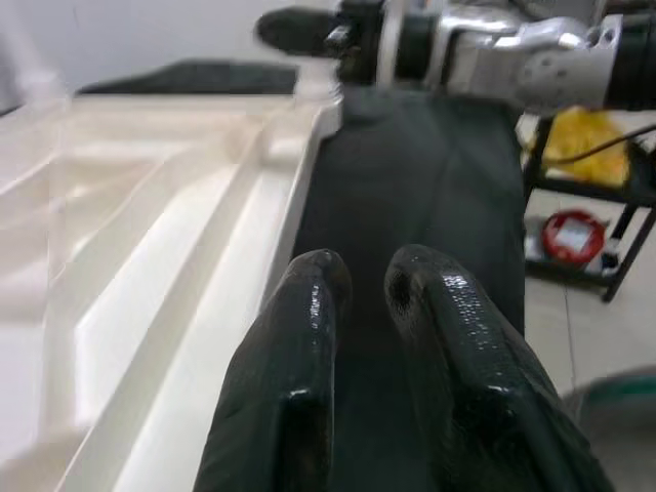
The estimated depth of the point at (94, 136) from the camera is 16 in.
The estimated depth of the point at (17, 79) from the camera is 20 in.
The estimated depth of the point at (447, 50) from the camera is 12 in.
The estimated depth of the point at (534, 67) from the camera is 12 in.
